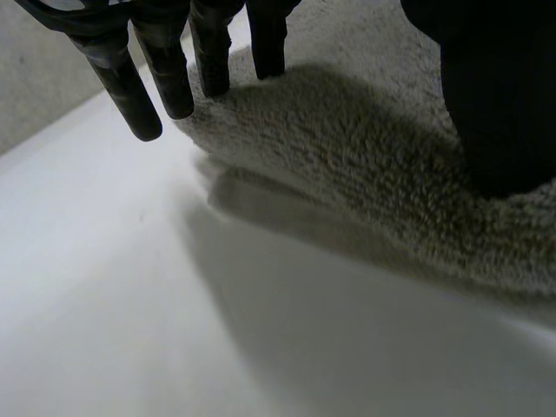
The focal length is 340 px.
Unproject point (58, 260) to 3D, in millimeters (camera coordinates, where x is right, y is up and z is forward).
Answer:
(-146, -32, 223)

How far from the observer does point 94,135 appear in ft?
1.326

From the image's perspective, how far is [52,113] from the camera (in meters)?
0.607

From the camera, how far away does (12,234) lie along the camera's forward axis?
0.289 metres

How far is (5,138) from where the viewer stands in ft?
1.937

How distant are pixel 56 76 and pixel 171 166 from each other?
494 millimetres

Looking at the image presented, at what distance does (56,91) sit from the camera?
1.955ft

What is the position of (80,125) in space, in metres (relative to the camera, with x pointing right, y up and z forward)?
(-0.285, 0.123, 0.485)

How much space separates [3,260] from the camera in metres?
0.258

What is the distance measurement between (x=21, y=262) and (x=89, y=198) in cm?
6.5

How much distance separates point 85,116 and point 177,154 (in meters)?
0.349

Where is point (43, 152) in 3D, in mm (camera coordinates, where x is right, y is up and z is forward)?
(-324, 81, 464)

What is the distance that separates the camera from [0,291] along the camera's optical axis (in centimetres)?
22.5

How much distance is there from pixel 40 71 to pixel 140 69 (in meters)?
0.160

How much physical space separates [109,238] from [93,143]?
0.698 feet

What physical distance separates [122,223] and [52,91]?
1.711 ft

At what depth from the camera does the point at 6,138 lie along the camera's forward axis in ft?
1.939

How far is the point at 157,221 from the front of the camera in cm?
21.0
